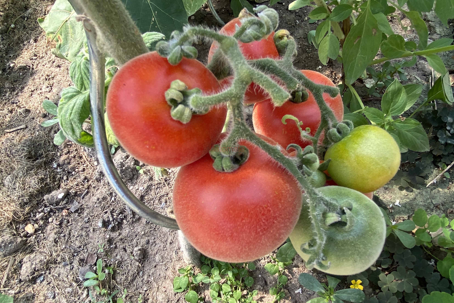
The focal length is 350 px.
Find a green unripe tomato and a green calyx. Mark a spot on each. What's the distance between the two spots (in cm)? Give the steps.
Green unripe tomato: pixel (343, 237), depth: about 20.5 cm
Green calyx: pixel (180, 101), depth: about 17.6 cm
Gap across the image: about 11.9 cm
Depth gap = 20.5 - 17.6 = 2.9 cm
Distance = sqrt(gap across the image^2 + depth gap^2) = sqrt(11.9^2 + 2.9^2) = 12.2 cm
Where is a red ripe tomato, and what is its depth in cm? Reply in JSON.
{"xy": [236, 206], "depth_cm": 19.3}
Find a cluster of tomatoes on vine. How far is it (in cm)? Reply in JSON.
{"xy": [254, 177], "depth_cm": 19.9}
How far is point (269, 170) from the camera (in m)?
0.206
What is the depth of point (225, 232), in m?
0.193
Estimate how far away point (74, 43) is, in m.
0.373
